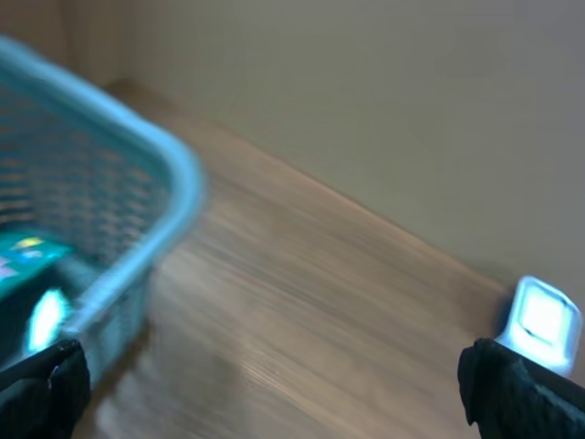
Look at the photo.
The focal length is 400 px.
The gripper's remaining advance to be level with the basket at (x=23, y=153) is 33.5 centimeters.
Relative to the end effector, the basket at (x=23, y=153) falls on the left.
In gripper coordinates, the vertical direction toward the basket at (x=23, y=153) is down.
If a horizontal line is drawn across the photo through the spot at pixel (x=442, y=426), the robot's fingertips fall above it.
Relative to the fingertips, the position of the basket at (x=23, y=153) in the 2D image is higher.
